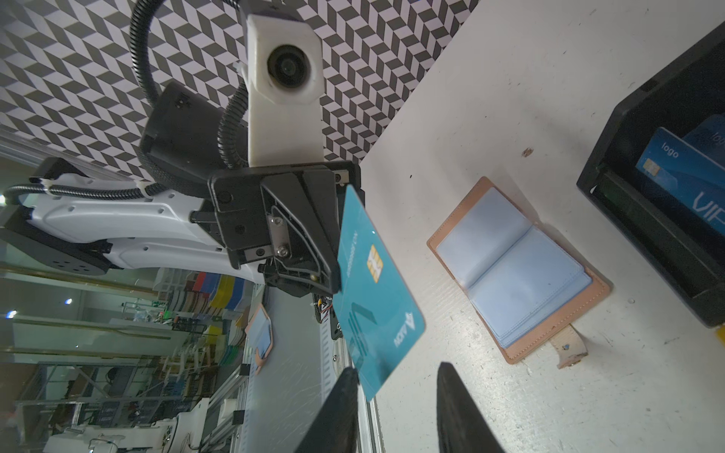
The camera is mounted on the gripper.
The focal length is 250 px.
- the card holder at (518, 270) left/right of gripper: right
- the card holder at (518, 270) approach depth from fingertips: 15 centimetres
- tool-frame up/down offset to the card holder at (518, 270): 5 centimetres down
